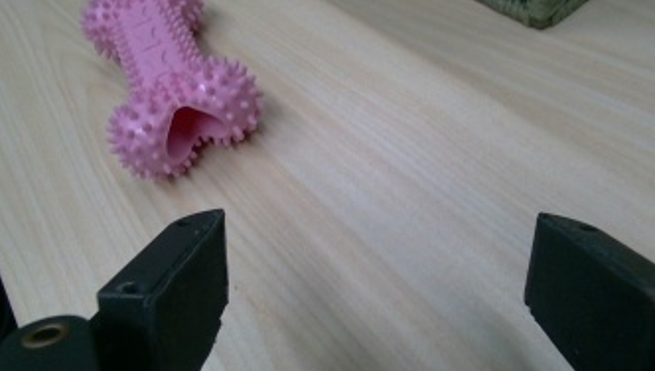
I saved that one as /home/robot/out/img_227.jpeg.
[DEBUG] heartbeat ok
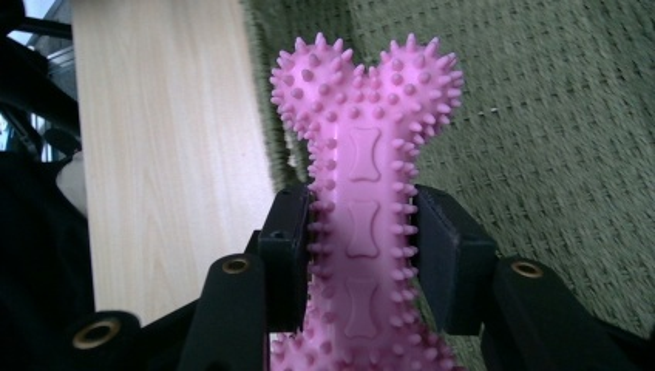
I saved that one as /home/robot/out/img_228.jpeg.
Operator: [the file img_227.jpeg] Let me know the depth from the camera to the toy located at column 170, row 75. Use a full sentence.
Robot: By my estimate, the toy located at column 170, row 75 is 0.162 m from the camera.
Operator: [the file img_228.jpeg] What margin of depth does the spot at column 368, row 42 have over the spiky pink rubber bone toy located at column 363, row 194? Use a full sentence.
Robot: The depth gap between the spiky pink rubber bone toy located at column 363, row 194 and the farther spot at column 368, row 42 is 0.205 m.
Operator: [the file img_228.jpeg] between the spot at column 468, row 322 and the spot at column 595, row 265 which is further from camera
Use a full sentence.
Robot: Measured from the camera, the farther of the spot at column 468, row 322 and the spot at column 595, row 265 is the spot at column 595, row 265.
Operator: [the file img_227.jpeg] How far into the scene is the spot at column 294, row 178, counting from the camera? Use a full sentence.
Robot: The range from the camera to the spot at column 294, row 178 is 0.160 m.
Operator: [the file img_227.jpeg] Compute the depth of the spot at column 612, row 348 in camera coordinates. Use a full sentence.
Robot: Relative to the camera, the spot at column 612, row 348 sits at a depth of 0.069 m.
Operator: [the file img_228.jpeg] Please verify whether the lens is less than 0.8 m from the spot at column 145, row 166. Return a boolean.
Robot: True
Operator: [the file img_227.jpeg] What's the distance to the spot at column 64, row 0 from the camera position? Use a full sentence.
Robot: The distance from the camera to the spot at column 64, row 0 is 0.277 m.
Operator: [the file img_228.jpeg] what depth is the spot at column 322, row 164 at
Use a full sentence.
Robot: The spot at column 322, row 164 lies at roughly 0.083 m from the camera.
